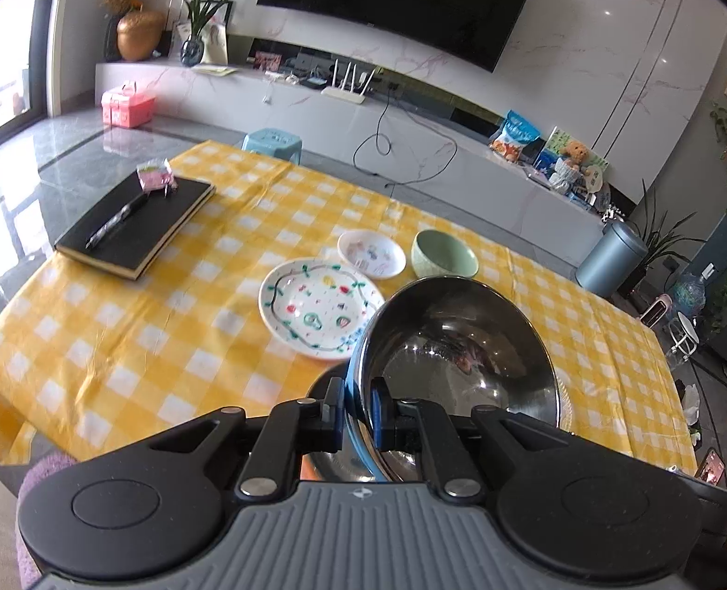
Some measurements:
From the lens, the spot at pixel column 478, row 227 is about 5.1 ft away.
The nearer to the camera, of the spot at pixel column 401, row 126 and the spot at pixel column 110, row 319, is the spot at pixel column 110, row 319.
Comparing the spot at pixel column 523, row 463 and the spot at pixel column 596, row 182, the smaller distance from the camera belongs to the spot at pixel column 523, row 463.
